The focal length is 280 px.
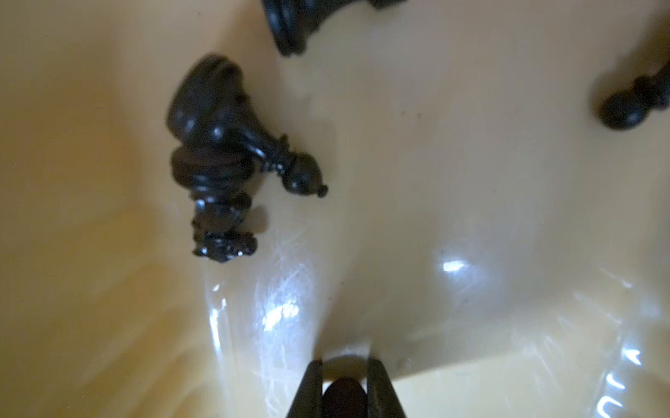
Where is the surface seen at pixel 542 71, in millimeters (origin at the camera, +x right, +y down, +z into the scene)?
(49, -30, 64)

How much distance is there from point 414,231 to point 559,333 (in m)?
0.056

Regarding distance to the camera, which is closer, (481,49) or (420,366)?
(481,49)

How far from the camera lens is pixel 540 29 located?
62mm

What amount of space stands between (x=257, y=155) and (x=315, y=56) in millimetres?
26

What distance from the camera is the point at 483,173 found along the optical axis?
7.2cm

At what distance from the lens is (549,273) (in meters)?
0.076

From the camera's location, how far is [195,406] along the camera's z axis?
0.091 m

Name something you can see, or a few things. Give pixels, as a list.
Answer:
- yellow tray [65, 189]

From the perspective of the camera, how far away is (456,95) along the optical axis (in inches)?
2.65

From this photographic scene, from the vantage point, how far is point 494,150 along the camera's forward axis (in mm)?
70

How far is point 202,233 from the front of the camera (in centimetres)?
7.2

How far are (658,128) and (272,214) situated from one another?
0.327 ft

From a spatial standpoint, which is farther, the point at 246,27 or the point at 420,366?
the point at 420,366

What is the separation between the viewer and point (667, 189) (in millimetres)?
69

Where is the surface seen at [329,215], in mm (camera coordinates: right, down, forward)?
(-1, 2, 79)

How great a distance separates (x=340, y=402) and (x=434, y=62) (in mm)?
95
